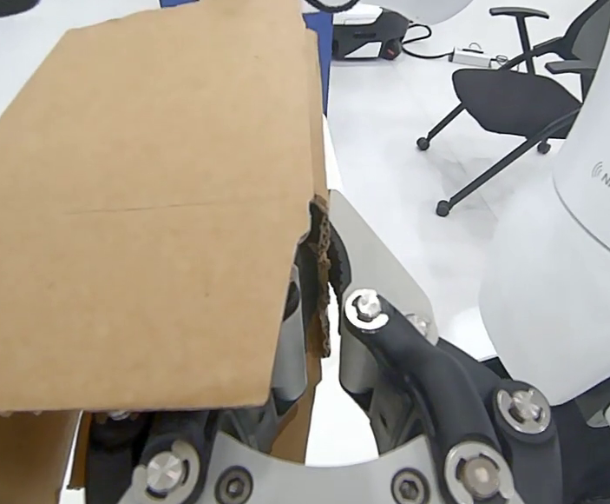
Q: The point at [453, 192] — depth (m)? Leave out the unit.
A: 1.66
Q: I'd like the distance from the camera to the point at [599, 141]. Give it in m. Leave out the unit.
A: 0.27
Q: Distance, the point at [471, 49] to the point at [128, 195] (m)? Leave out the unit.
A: 3.12
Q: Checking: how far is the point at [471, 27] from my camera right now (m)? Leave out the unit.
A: 3.04
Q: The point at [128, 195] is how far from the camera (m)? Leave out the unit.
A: 0.08
